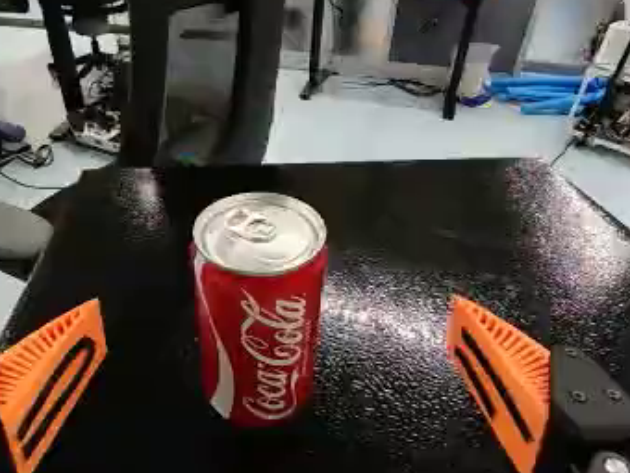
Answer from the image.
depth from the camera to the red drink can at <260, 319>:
6.9 inches
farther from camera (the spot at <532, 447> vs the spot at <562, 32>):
the spot at <562, 32>
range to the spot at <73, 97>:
83.2 inches
